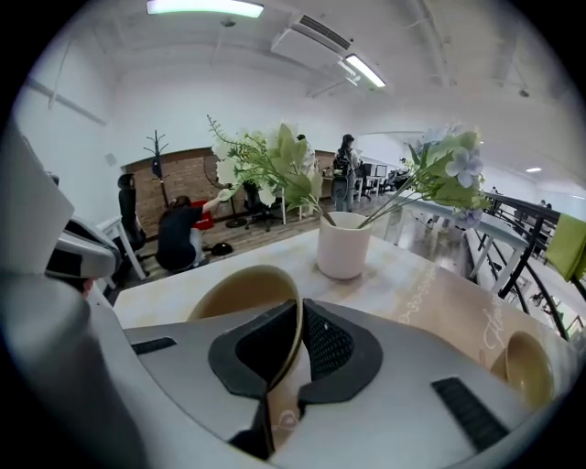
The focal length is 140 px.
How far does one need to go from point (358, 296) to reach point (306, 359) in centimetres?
11.1

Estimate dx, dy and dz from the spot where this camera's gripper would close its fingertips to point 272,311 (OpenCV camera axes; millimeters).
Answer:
(-11, -1, -22)

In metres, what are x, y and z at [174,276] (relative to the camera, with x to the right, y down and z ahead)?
(-0.237, 0.080, 0.205)

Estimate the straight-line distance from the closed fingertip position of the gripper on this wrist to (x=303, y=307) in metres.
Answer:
0.015

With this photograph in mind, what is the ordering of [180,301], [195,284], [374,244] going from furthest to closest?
[374,244] → [195,284] → [180,301]

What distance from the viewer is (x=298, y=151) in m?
0.193

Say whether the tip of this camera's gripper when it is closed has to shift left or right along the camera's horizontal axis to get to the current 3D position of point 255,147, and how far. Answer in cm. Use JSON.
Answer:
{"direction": "left", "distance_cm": 4.9}

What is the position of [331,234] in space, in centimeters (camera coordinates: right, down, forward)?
(4.6, -0.1, 19.0)

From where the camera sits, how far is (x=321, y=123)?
109.04 inches

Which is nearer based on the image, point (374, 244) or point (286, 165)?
point (286, 165)

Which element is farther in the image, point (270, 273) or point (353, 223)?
point (353, 223)

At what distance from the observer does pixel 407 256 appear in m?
0.256

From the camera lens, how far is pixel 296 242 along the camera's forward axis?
1.057ft

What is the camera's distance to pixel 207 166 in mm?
2042

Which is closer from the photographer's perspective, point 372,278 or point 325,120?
point 372,278

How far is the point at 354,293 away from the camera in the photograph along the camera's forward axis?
0.186 metres

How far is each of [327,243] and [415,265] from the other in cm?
20.3

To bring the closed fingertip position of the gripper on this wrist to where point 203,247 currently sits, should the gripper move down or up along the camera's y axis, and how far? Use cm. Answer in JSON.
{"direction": "down", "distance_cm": 13.3}

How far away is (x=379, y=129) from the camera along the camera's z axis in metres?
2.871

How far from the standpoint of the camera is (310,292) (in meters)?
0.192

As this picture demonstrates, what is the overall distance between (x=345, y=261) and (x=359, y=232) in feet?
0.158

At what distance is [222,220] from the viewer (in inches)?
100.30

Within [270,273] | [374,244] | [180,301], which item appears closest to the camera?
[270,273]

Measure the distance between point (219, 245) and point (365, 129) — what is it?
178.97 inches

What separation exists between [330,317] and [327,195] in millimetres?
3926

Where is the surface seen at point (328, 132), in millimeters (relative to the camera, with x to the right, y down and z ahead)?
(734, -2548, 2954)

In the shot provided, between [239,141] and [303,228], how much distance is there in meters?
2.077
